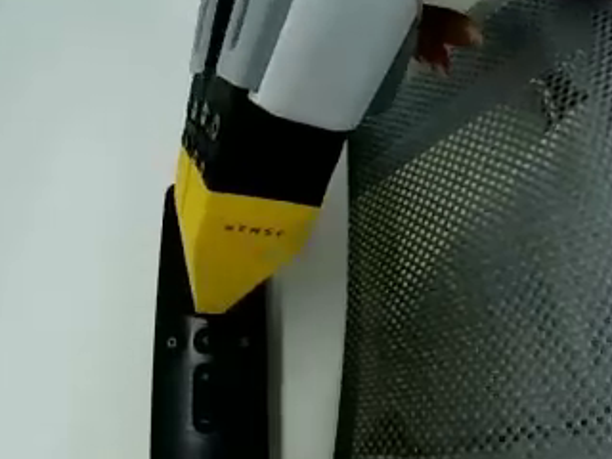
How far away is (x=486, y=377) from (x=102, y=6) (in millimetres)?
334

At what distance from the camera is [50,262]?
140mm

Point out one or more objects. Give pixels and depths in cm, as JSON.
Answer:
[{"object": "long black remote", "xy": [209, 427], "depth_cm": 10.9}, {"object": "small buttons", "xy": [207, 345], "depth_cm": 12.1}]

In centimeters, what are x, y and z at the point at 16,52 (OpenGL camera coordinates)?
(-18.6, 13.9, -21.2)

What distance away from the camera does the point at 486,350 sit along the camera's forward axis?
12.1 cm

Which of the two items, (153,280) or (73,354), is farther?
(153,280)

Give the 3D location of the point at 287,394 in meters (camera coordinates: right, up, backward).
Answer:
(-0.005, -0.058, -0.134)

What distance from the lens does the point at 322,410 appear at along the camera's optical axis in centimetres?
13.3

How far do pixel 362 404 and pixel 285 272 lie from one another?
5.8 centimetres

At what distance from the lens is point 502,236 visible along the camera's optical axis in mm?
131

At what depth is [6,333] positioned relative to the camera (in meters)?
0.12

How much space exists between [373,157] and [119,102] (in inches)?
5.22

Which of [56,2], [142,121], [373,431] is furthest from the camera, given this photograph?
[56,2]

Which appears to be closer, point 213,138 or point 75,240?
point 213,138

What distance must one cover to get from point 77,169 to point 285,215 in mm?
127

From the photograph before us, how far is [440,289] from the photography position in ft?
0.46

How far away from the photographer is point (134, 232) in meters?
0.15

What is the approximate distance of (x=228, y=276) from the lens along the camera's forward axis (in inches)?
4.17
